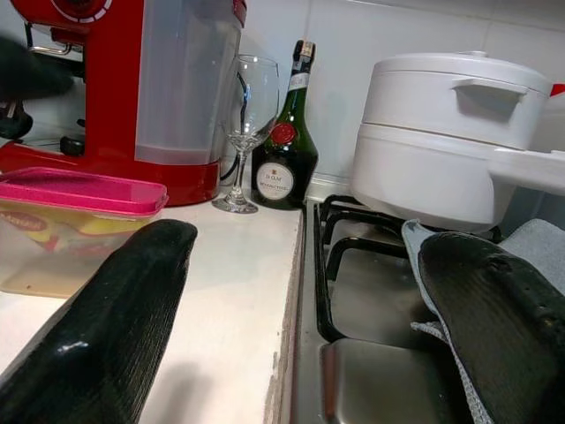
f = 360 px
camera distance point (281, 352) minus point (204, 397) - 4.1 cm
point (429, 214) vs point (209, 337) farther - point (429, 214)
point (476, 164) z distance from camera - 36.1 cm
